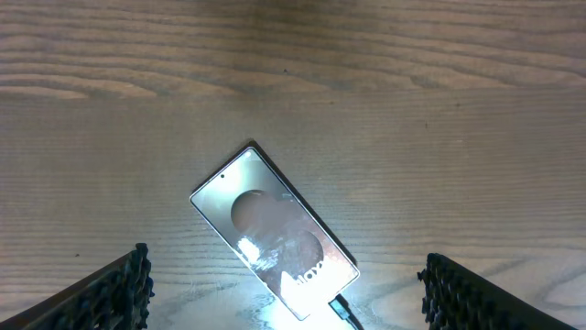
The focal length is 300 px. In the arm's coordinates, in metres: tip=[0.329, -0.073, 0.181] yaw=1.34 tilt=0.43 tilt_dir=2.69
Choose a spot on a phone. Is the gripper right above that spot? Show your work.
Phone: pixel (247, 202)
Where the gripper would land: (275, 194)
Error right in the picture ≈ -0.025 m
Error up in the picture ≈ -0.008 m
Picture right, in the arm's axes = (cos(yaw), sin(yaw)) = (cos(1.34), sin(1.34)) = (0.229, 0.973)
Picture up, in the arm's axes = (-sin(yaw), cos(yaw)) = (-0.973, 0.229)
Move = error right × picture right + error up × picture up = -0.025 × (0.229, 0.973) + (-0.008) × (-0.973, 0.229) = (0.002, -0.026) m
Target = tip + move = (0.329, -0.073) + (0.002, -0.026) = (0.331, -0.099) m
Length of the move = √(0.002² + (-0.026)²) = 0.026 m
Lined up (within 0.02 m)? 0.026 ≥ 0.02, so no
